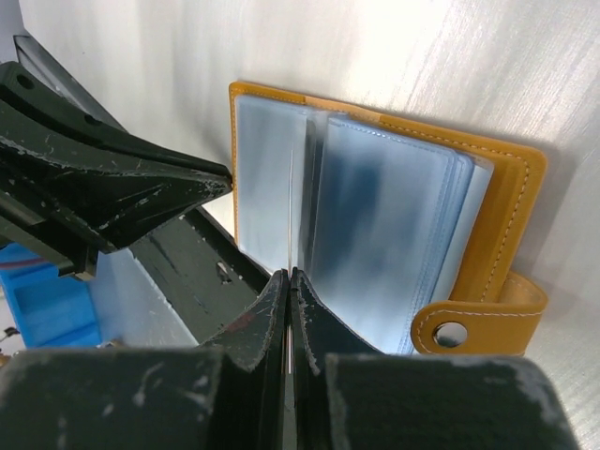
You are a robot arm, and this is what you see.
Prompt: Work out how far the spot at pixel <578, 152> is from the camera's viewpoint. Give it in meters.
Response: The camera is 0.103 m from the spot at pixel <578, 152>.

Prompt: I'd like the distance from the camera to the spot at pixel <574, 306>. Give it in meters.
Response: 0.114 m or so.

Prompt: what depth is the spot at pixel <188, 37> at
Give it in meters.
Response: Depth: 0.226 m.

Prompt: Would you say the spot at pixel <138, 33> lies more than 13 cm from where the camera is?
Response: yes

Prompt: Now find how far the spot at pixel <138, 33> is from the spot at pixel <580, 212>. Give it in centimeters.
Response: Roughly 29.9 cm.

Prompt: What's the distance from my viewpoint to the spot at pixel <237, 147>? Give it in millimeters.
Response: About 201 mm from the camera.

